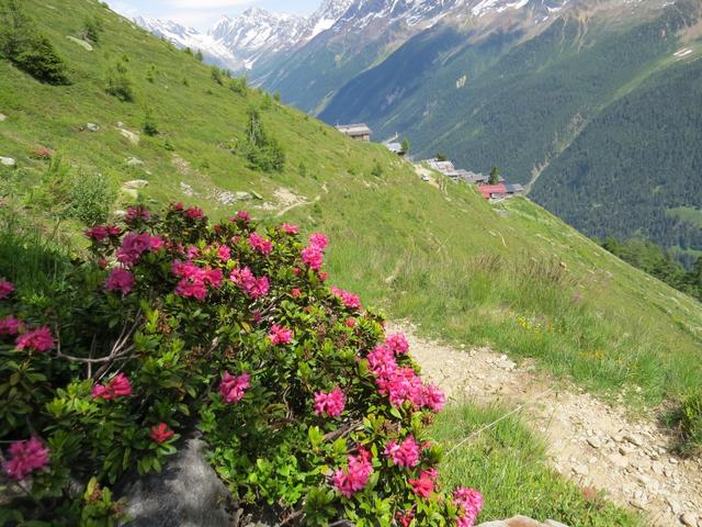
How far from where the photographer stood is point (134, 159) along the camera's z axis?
61.3ft

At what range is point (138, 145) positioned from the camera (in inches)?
822

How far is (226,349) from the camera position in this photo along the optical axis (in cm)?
277

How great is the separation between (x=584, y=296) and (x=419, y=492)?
8.23 metres

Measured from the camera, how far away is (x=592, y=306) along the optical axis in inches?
350

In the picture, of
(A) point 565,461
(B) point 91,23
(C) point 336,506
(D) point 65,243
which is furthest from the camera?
(B) point 91,23

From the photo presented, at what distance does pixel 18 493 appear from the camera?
2.04 m

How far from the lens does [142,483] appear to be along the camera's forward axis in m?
2.27

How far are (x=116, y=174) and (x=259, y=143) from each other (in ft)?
52.0

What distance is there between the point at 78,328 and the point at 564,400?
5.92 meters

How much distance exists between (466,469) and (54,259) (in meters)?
5.20

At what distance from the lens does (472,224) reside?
40.9m

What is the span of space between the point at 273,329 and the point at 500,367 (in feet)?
15.6

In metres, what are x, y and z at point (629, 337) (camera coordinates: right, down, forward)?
(5.11, 1.36, 7.38)

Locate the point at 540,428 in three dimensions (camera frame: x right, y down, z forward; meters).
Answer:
(2.41, 2.10, 5.12)

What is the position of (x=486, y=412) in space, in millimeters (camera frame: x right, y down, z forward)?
(1715, 1882, 5090)

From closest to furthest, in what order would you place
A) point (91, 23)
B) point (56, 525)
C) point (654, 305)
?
point (56, 525) → point (91, 23) → point (654, 305)

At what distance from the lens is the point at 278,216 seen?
69.1 feet

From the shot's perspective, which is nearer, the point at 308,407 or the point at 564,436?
the point at 308,407

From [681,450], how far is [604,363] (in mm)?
1582

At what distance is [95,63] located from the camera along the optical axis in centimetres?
2775

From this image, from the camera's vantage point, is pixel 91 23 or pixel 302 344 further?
pixel 91 23

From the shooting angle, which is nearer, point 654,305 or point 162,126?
point 162,126
